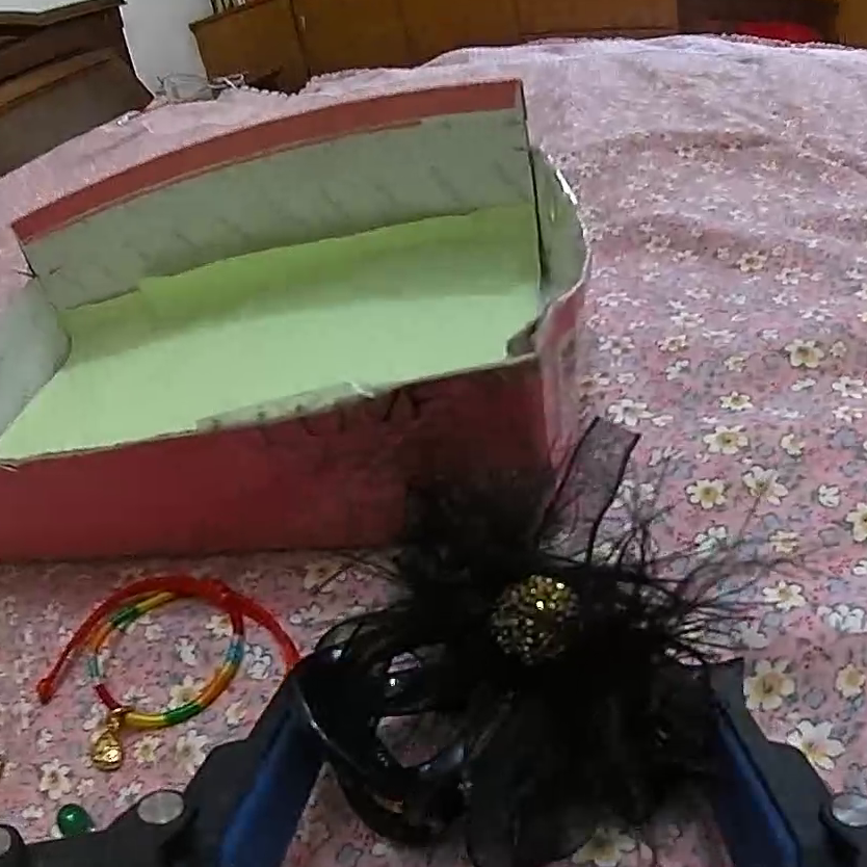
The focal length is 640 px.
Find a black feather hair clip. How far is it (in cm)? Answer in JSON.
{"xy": [532, 628], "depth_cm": 9.7}
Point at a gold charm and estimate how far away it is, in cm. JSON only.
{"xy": [107, 745], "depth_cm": 13.4}
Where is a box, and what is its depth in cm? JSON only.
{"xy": [169, 503], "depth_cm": 15.0}
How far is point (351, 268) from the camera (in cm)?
25.8
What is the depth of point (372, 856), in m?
0.111
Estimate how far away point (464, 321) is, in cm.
23.5
